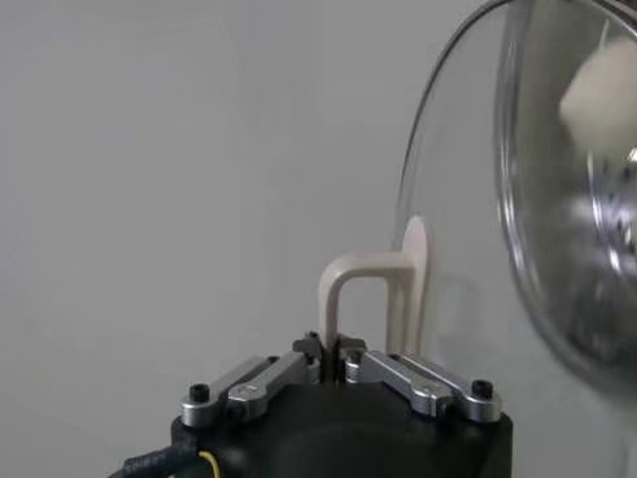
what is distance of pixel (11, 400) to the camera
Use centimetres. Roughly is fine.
59 centimetres
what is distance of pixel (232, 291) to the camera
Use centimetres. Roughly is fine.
56 centimetres
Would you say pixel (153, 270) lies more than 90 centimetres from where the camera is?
No
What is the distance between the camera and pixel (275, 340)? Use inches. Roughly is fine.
22 inches
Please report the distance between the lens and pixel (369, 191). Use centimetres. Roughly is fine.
53 centimetres
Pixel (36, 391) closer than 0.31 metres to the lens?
No
